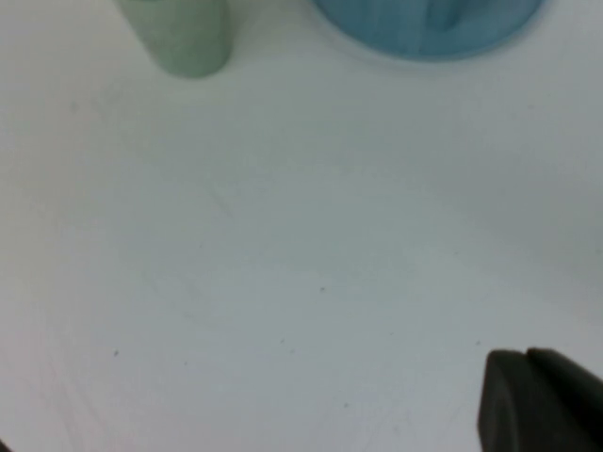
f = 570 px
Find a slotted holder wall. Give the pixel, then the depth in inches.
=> no slotted holder wall in view
Point to the cup, then give the depth in inches.
=> (184, 38), 14.5 inches
